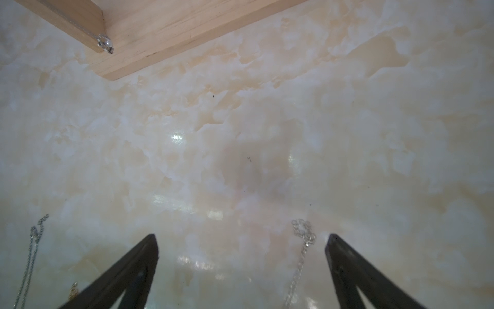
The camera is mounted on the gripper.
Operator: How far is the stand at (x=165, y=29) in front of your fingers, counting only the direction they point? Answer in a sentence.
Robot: The stand at (x=165, y=29) is 12.4 cm ahead.
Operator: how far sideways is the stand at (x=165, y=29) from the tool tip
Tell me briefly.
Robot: Looks like 7.1 cm to the left.
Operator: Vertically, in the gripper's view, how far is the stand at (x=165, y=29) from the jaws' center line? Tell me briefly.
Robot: Approximately 10.8 cm up.
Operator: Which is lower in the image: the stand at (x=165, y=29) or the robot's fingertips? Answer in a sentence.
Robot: The robot's fingertips are lower in the image.
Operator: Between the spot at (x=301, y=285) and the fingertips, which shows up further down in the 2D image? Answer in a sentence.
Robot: In the 2D image, the spot at (x=301, y=285) appears further down.
